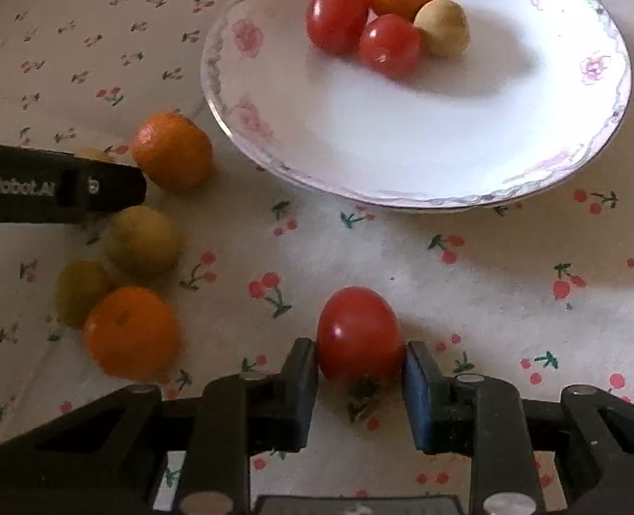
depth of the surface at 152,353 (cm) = 17.2
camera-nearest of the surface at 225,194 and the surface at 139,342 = surface at 139,342
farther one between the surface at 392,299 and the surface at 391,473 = surface at 392,299
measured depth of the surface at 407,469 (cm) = 15.9
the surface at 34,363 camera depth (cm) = 19.3
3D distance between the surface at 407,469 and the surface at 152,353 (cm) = 9.5
